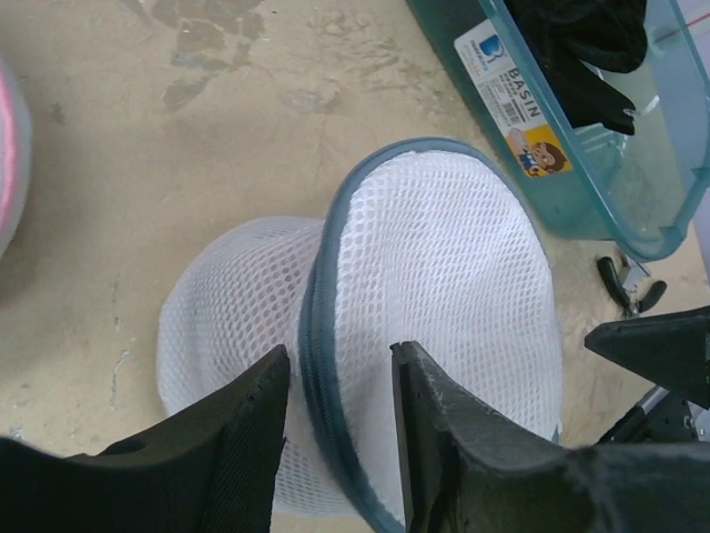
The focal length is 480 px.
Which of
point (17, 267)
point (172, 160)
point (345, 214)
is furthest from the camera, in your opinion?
point (172, 160)

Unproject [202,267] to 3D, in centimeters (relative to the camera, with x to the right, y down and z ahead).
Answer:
(-6.9, 0.0, 22.0)

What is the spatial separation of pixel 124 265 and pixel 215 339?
10.3 cm

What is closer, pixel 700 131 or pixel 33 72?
pixel 33 72

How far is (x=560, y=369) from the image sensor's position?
0.238m

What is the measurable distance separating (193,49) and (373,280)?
21.2 centimetres

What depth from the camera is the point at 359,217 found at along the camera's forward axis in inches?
5.98

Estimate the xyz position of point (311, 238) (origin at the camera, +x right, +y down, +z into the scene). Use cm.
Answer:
(-1.7, -1.1, 18.6)

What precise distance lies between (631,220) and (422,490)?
405mm

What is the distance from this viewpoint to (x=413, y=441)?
12.1 centimetres

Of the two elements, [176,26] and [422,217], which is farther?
[176,26]

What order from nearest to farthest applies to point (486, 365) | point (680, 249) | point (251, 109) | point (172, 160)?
point (486, 365) < point (172, 160) < point (251, 109) < point (680, 249)

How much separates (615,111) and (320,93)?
250 millimetres

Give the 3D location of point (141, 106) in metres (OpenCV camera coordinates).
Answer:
(-0.118, -0.089, 0.268)

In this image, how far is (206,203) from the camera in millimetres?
281

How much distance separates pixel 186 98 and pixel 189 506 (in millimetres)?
262

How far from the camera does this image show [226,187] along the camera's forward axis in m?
0.287

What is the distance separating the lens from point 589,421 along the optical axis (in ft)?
1.434

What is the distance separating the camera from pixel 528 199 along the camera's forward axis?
16.37 inches

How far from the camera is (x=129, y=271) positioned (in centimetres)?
25.6

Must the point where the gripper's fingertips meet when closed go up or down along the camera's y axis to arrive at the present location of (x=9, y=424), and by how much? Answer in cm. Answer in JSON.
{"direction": "down", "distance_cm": 4.7}

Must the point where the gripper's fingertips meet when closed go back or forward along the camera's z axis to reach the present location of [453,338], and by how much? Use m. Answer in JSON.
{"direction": "forward", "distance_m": 0.056}

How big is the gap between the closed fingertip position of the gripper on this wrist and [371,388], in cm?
1.4

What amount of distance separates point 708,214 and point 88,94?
27.09 inches

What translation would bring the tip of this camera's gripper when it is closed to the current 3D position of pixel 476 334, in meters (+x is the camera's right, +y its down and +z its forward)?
(0.057, 0.005, 0.066)

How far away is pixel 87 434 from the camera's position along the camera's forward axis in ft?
0.781

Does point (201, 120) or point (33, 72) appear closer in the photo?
point (33, 72)
